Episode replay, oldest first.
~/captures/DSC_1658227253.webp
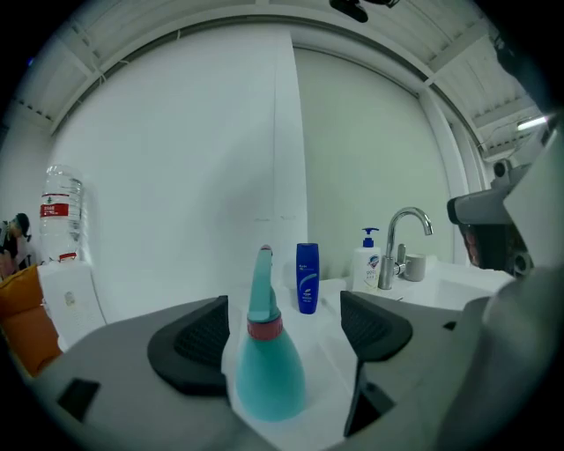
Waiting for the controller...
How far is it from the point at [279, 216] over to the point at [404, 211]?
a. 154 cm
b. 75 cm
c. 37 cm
c
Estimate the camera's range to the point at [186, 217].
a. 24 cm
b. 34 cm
b
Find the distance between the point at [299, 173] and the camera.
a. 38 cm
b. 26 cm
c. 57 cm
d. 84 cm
a
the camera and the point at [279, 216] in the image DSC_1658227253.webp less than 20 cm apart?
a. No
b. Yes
a
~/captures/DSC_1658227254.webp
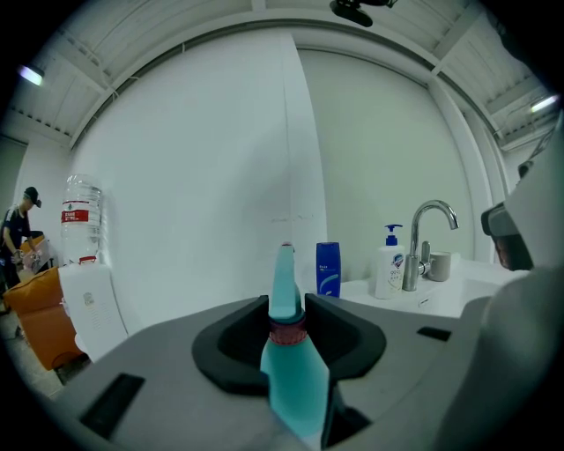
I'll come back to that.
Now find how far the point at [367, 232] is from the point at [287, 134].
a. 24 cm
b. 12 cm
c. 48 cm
c
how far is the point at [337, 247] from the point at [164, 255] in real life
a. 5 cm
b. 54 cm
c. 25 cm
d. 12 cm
b
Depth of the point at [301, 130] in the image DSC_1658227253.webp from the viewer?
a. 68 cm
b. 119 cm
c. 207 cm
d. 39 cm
d
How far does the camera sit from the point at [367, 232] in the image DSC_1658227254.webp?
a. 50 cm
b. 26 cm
a
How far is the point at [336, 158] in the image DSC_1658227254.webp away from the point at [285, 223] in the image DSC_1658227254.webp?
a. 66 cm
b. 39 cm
b
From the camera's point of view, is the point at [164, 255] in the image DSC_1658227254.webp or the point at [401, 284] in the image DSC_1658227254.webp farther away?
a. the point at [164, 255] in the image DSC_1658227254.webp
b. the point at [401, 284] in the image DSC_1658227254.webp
a
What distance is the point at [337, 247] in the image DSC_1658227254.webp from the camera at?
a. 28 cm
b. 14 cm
a
